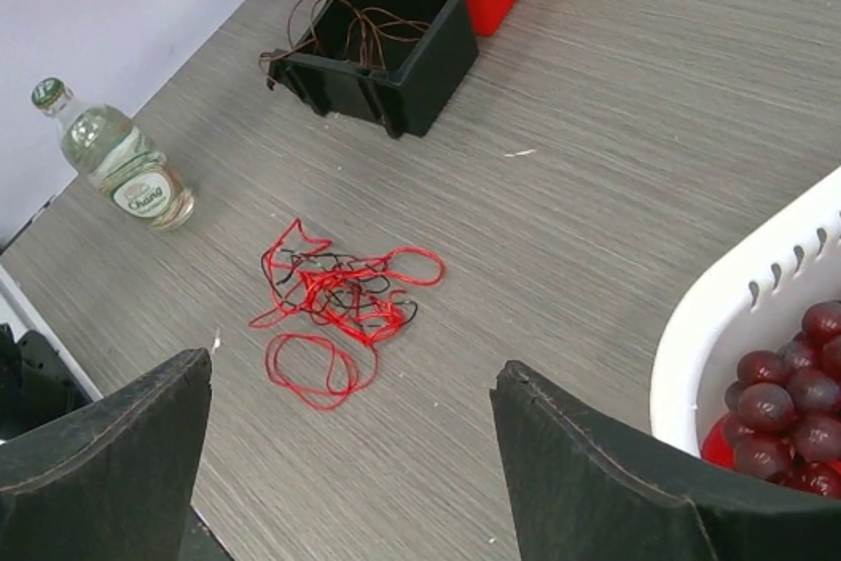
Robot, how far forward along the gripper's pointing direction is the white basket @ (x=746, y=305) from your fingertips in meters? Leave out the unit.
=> 0.078
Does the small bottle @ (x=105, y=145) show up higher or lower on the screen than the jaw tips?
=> higher
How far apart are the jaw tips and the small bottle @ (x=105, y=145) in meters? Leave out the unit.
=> 0.443
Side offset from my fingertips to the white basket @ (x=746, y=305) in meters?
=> 0.160 to the right
